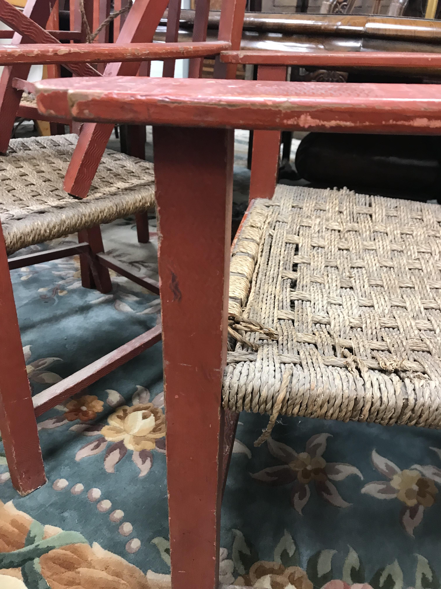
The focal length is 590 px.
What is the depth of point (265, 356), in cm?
57.9
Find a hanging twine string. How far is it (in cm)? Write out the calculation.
Pixel: (276, 408)
Endpoints: (257, 447), (290, 369)
Apparent size = √((290 - 257)² + (447 - 369)²) = 85 px
Actual size ≈ 8.0 cm
Depth = focal length × actual size / apparent size = 590 × 8.0 / 85 = 55.5 cm
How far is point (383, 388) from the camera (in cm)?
55.7
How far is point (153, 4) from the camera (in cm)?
78.2
